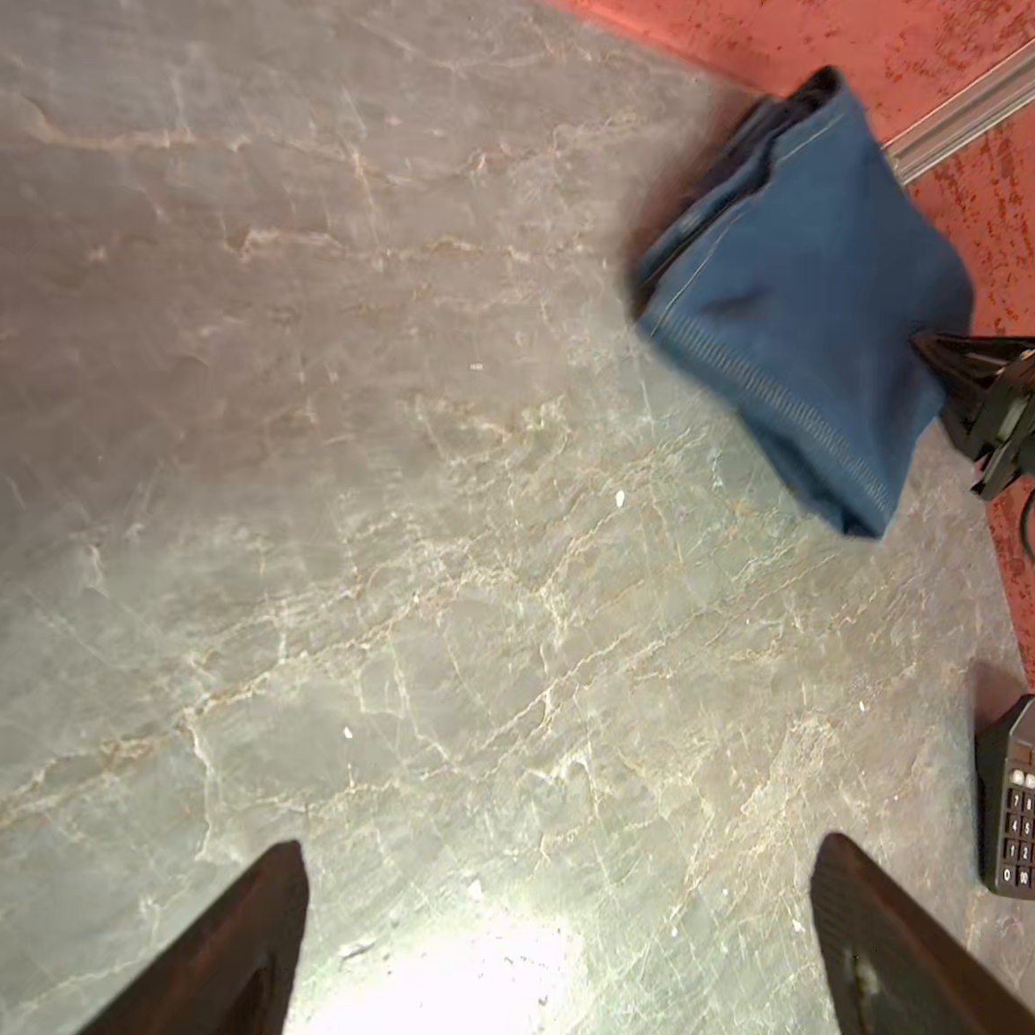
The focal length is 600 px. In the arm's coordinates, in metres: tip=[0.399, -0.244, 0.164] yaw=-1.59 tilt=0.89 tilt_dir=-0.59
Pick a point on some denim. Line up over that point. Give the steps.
Denim: at (793, 276)
Going straight down, the gripper lands at: (320, 774)
Offset right in the picture ≈ 0.252 m
Offset up in the picture ≈ 0.262 m
Picture right, in the arm's axes = (cos(yaw), sin(yaw)) = (cos(-1.59), sin(-1.59)) = (-0.019, -1.000)
Picture up, in the arm's axes = (-sin(yaw), cos(yaw)) = (1.000, -0.019)
Move = offset right * picture right + offset up * picture up = 0.252 * (-0.019, -1.000) + 0.262 * (1.000, -0.019) = (0.257, -0.257) m
New position = tip + move = (0.399, -0.244) + (0.257, -0.257) = (0.656, -0.501) m
Length of the move = sqrt(0.257^2 + (-0.257)^2) = 0.363 m
Lined up before moving (within 0.02 m)? 0.363 >= 0.02, so no
